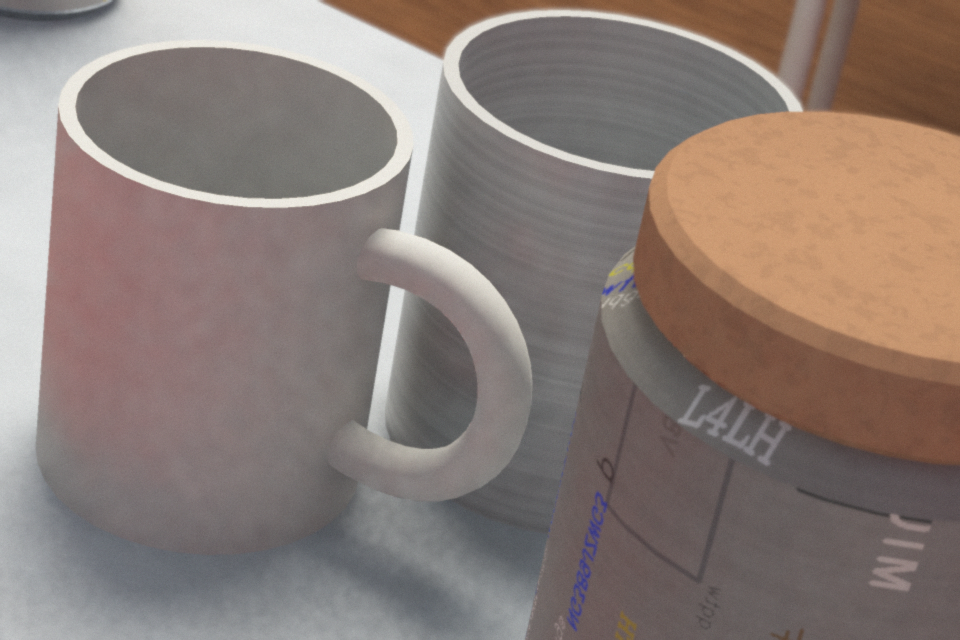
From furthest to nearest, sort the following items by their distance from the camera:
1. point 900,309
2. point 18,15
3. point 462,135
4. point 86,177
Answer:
1. point 18,15
2. point 462,135
3. point 86,177
4. point 900,309

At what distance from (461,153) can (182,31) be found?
0.217m

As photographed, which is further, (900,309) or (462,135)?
(462,135)

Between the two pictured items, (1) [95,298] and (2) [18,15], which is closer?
(1) [95,298]

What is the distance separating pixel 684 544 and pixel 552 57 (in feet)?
0.640

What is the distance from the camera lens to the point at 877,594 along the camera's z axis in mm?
277

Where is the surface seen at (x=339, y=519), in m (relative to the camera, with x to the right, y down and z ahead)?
(-0.028, 0.040, 0.436)

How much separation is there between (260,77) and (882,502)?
0.662ft

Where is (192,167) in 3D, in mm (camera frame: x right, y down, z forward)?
(-58, -31, 444)

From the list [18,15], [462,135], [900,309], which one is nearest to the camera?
[900,309]

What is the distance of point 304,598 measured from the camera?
0.414 metres

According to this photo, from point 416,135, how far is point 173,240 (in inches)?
8.05

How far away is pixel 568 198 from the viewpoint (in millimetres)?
404

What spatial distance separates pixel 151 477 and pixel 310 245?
0.058 metres

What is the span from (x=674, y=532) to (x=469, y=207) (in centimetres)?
14.4

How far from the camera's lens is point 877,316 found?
0.271 metres

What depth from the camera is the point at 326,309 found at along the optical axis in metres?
0.399

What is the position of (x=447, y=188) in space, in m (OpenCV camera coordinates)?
(-0.006, -0.025, 0.423)

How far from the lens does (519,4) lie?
9.531 feet

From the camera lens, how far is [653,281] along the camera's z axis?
287 mm

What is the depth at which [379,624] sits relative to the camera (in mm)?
411

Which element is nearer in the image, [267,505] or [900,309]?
[900,309]

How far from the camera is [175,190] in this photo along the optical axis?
38.0 cm
